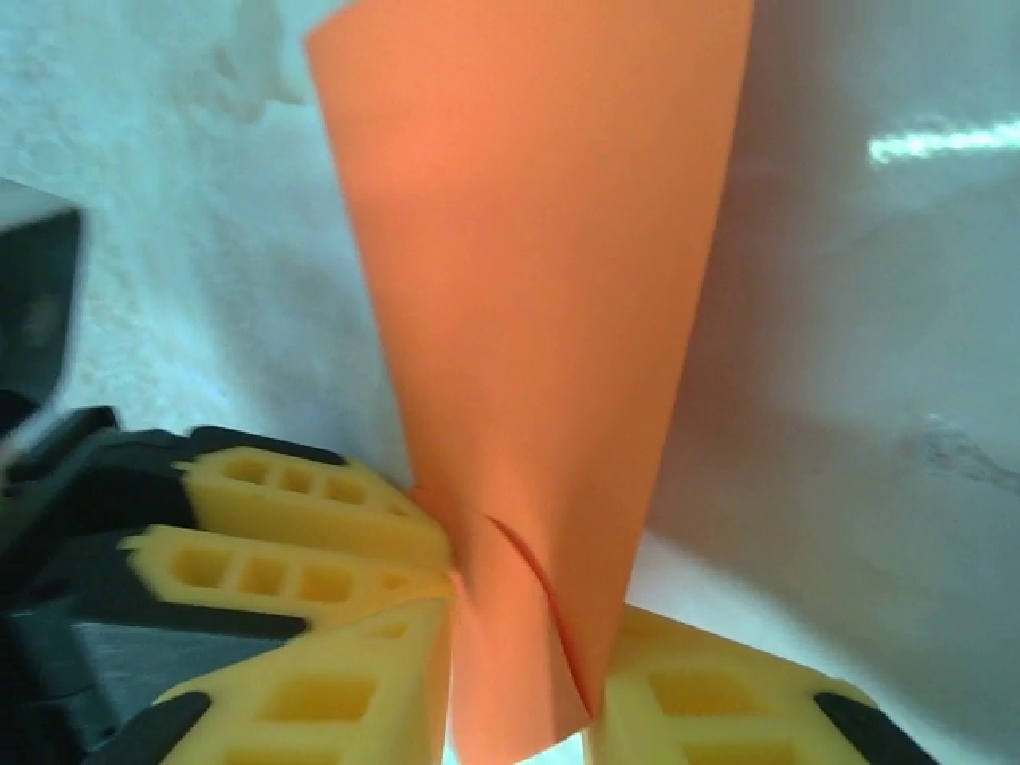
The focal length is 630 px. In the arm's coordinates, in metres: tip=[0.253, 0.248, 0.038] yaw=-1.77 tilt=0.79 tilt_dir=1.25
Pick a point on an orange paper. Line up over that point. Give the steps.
Orange paper: at (533, 147)
Where the gripper would land: (550, 600)
Gap right in the image ≈ -0.016 m
Gap up in the image ≈ 0.066 m
Image right, in the arm's axes = (cos(yaw), sin(yaw)) = (cos(-1.77), sin(-1.77)) = (-0.198, -0.980)
Image up, in the arm's axes = (-sin(yaw), cos(yaw)) = (0.980, -0.198)
Move = gap right · image right + gap up · image up = -0.016 · (-0.198, -0.980) + 0.066 · (0.980, -0.198) = (0.068, 0.003) m
Target = tip + move = (0.253, 0.248) + (0.068, 0.003) = (0.321, 0.251) m
Distance to move = √(0.068² + 0.003²) = 0.068 m
Already lined up (within 0.02 m)? 0.068 ≥ 0.02, so no
